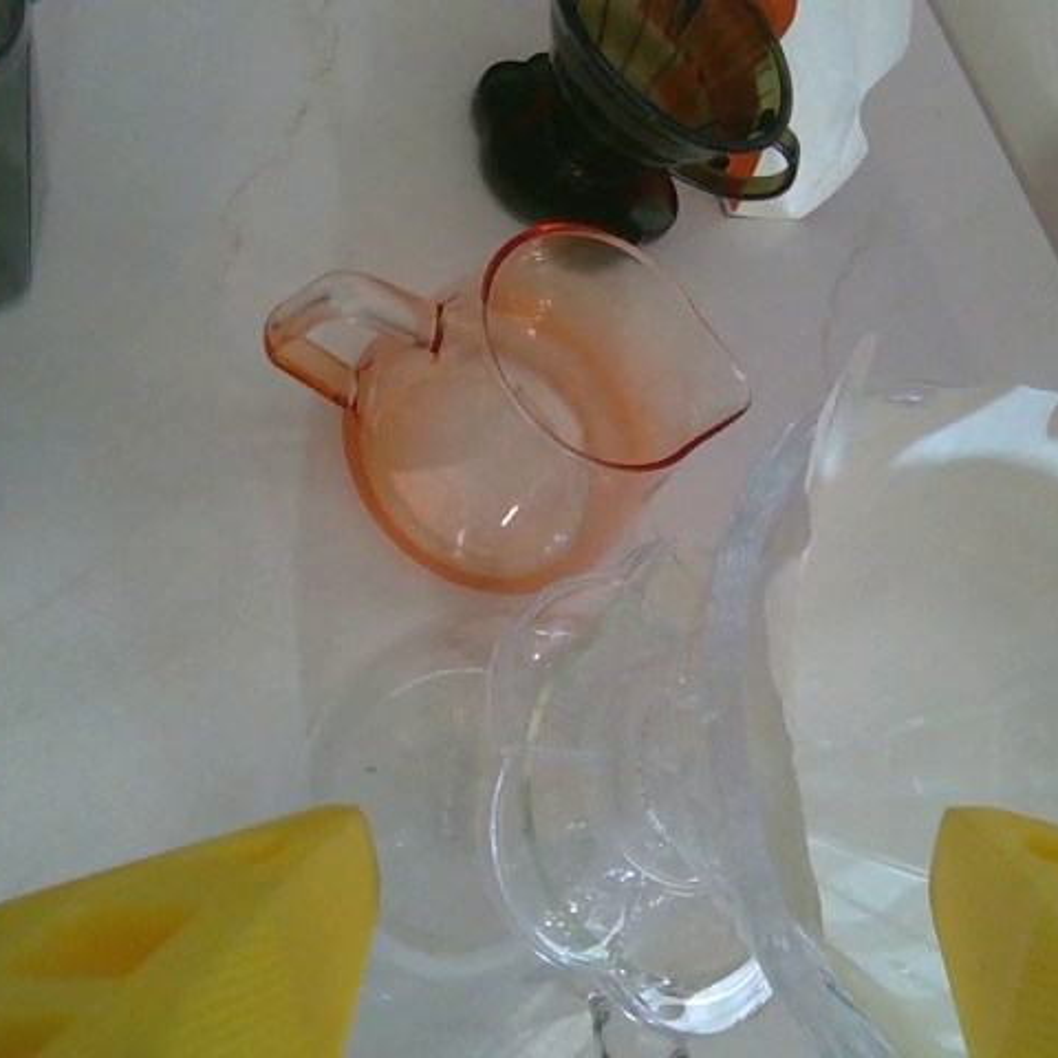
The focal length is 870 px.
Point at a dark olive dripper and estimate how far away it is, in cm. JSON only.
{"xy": [560, 120], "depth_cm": 32.5}
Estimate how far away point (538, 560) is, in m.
0.301
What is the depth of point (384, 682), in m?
0.259
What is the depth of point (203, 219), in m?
0.273
